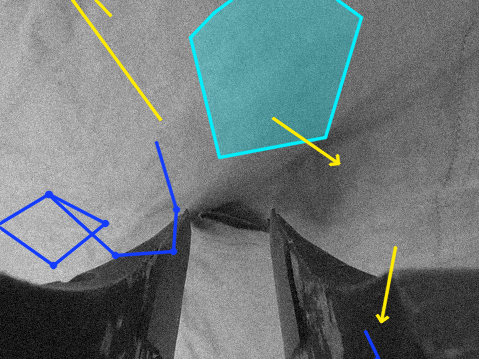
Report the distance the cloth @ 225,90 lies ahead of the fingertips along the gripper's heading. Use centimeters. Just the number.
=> 4.1
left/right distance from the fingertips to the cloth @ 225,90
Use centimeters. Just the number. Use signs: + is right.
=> -0.1
